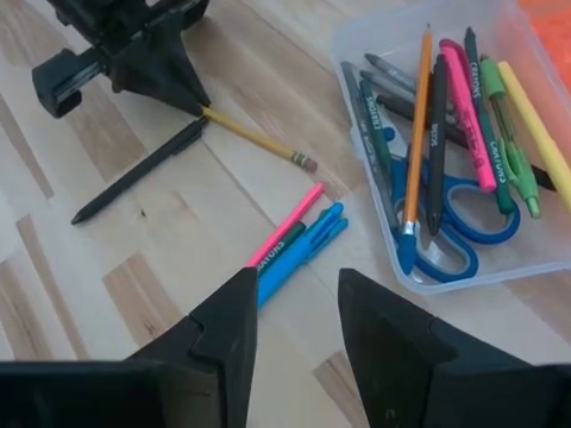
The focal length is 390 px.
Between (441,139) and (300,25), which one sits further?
(300,25)

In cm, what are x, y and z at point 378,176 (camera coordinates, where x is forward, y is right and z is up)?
(27.6, 6.5, 2.6)

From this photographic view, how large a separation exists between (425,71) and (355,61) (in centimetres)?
6.0

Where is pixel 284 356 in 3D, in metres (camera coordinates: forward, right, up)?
(0.258, -0.001, -0.095)

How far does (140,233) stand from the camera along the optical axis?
30.7 centimetres

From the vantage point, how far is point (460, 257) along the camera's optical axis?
257 mm

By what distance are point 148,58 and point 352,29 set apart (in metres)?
0.169

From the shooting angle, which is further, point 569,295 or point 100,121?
point 100,121

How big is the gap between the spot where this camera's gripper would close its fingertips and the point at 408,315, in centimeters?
3.9

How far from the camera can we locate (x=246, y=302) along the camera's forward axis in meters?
0.081

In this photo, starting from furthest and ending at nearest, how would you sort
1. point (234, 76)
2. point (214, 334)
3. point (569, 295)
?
1. point (234, 76)
2. point (569, 295)
3. point (214, 334)

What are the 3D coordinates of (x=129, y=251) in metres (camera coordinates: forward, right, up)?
(0.302, -0.126, -0.030)

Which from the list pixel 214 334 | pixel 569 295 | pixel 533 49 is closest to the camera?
pixel 214 334

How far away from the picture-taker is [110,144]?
345mm

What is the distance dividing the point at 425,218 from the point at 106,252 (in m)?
0.244

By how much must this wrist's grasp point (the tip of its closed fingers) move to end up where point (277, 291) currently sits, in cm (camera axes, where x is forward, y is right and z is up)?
(16.4, -1.0, -3.6)

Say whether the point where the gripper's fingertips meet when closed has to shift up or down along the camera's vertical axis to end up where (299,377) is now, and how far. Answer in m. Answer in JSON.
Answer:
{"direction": "down", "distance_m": 0.087}

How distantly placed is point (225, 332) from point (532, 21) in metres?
0.370

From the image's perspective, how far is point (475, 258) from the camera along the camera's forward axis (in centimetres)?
24.8

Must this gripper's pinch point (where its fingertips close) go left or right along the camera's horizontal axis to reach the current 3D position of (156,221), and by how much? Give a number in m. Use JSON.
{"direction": "left", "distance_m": 0.109}

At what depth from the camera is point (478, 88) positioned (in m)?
0.291

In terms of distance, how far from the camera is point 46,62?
0.293 metres

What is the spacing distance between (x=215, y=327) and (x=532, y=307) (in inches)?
9.73

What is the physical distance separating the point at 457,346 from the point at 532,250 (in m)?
0.229

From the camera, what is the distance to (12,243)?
1.057 feet

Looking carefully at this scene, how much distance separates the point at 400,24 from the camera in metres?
0.312

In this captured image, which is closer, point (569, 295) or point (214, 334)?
point (214, 334)
